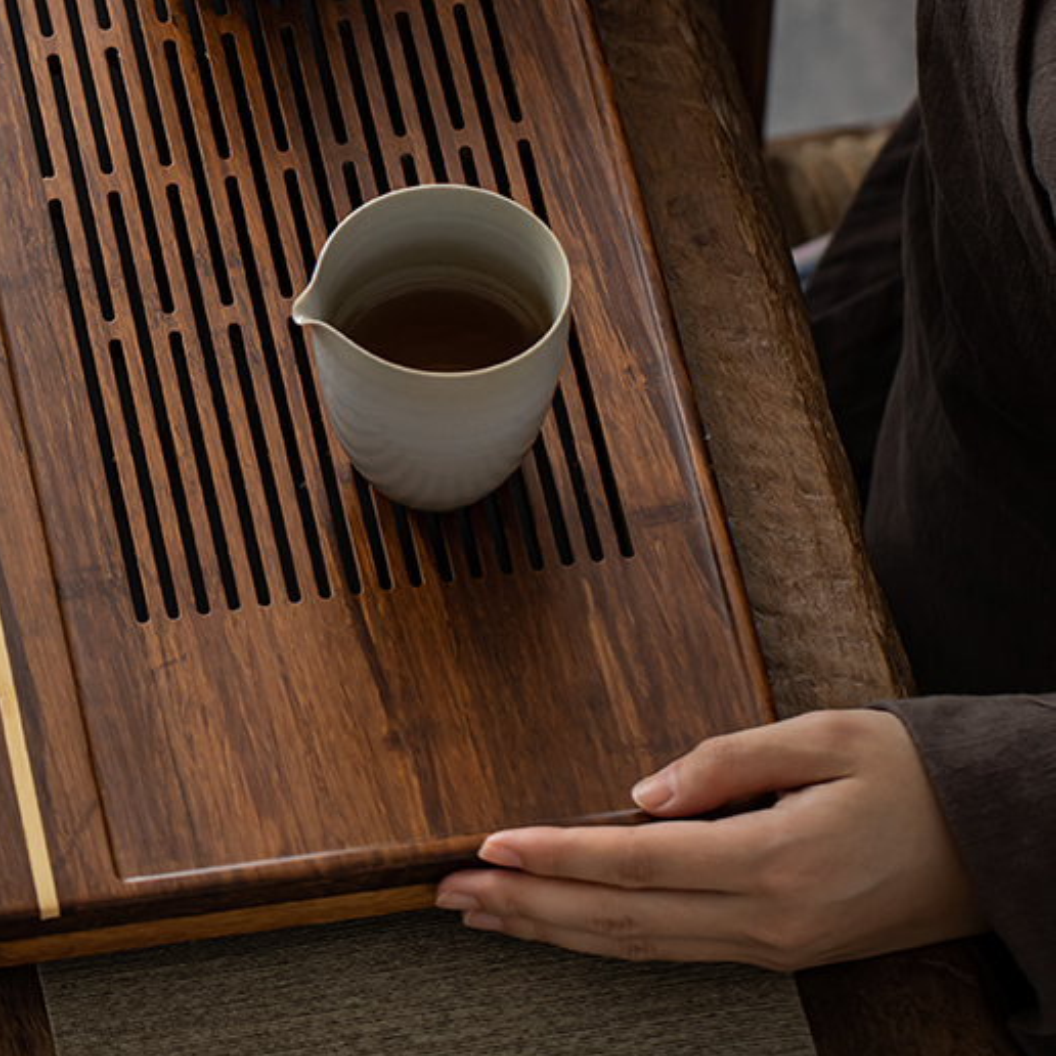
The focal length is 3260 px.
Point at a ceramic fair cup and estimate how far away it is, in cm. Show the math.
Location: (410, 400)
Edge pixels: (426, 508), (443, 187)
Span in pixels = √((443 − 426)² + (508 − 187)²) = 321 px
Real span ≈ 9.8 cm
Distance from the camera = focal length × real span / span in pixels = 3260 × 9.8 / 321 = 99.5 cm
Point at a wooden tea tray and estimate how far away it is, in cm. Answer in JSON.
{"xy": [144, 265], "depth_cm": 106.3}
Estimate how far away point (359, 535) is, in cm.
102.7
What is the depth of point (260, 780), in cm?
99.2
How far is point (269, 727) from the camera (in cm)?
99.8
